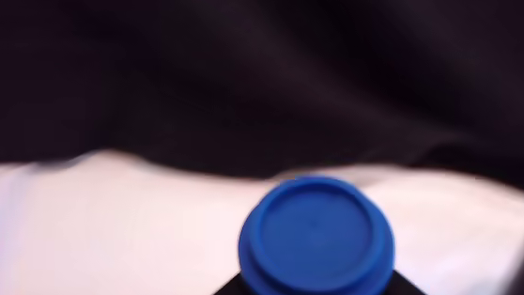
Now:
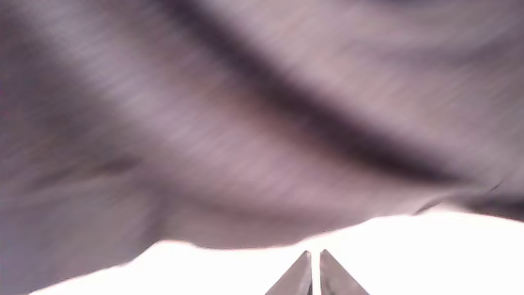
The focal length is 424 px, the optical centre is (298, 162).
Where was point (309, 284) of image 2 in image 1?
on the gripper
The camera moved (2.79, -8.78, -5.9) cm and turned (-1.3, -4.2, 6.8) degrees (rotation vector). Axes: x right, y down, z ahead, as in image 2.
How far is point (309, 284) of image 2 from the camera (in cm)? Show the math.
Match in image 1: it moves with the camera, so can't triangulate
Depth by eye ~ 11.4 cm
